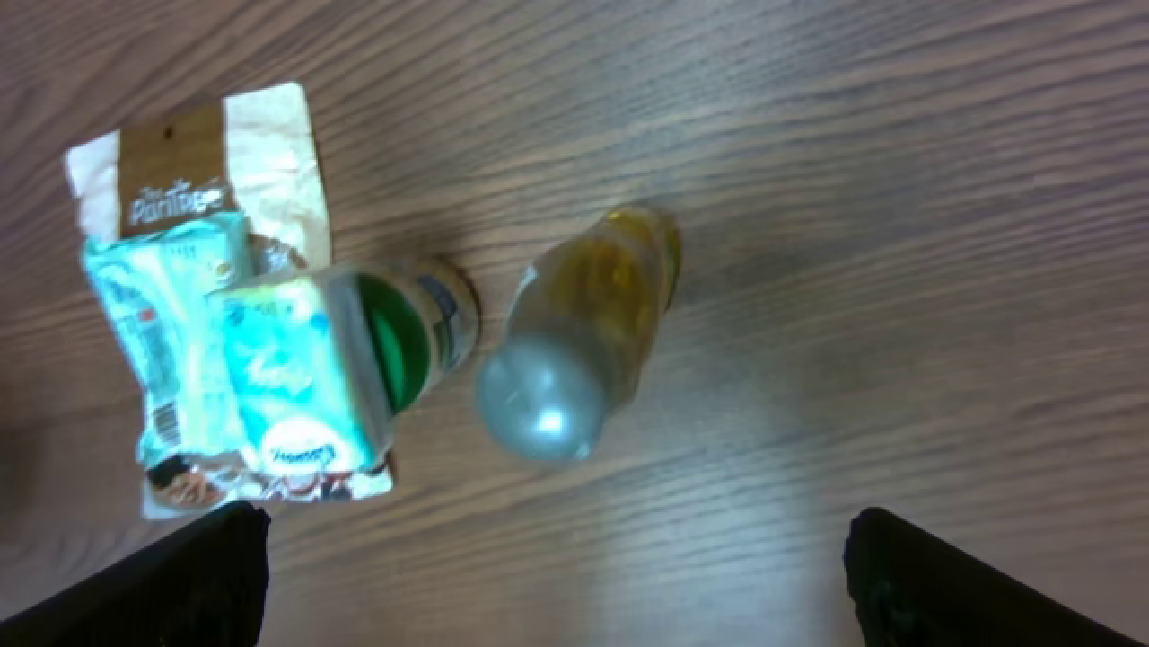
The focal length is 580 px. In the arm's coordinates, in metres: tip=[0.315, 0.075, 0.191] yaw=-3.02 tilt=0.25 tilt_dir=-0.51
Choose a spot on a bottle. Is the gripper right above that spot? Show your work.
Bottle: pixel (561, 371)
Spot straight below the gripper: (603, 432)
Gap right in the image ≈ -0.009 m
Gap up in the image ≈ 0.014 m
Image right, in the arm's axes = (cos(yaw), sin(yaw)) = (cos(-3.02), sin(-3.02)) = (-0.993, -0.121)
Image up, in the arm's axes = (-sin(yaw), cos(yaw)) = (0.121, -0.993)
Move = gap right × image right + gap up × image up = -0.009 × (-0.993, -0.121) + 0.014 × (0.121, -0.993) = (0.011, -0.013) m
Target = tip + move = (0.315, 0.075) + (0.011, -0.013) = (0.326, 0.062) m
Length of the move = √(0.011² + (-0.013)²) = 0.017 m
Lined up (within 0.02 m)? 0.017 < 0.02, so yes
